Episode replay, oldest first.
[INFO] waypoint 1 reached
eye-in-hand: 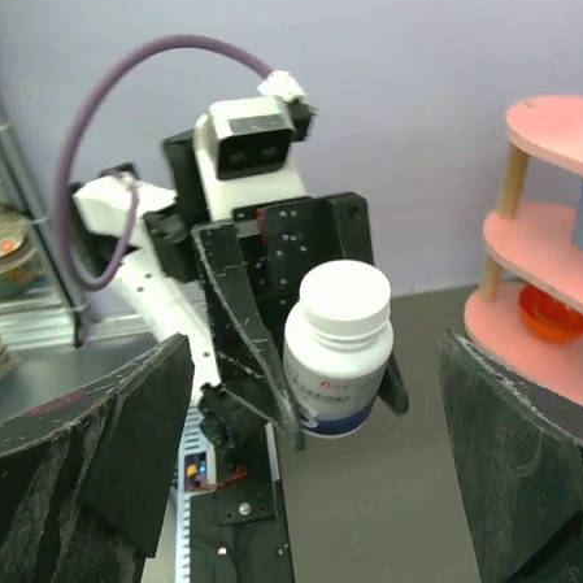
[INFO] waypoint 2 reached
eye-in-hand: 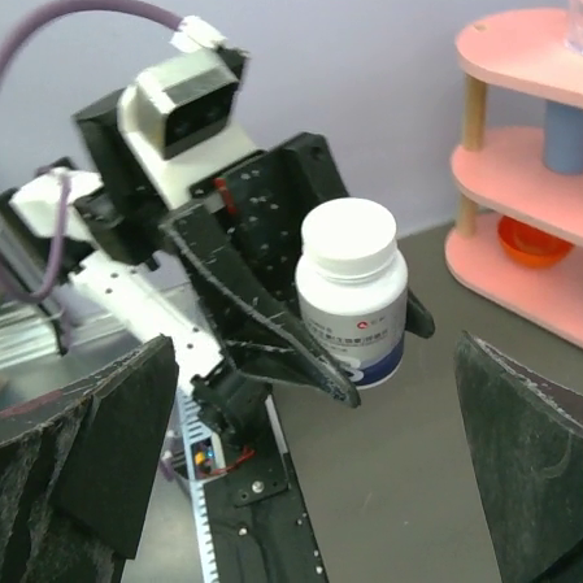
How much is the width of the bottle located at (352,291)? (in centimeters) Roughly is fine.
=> ~5 cm
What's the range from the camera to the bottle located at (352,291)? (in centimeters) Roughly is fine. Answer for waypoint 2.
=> ~21 cm
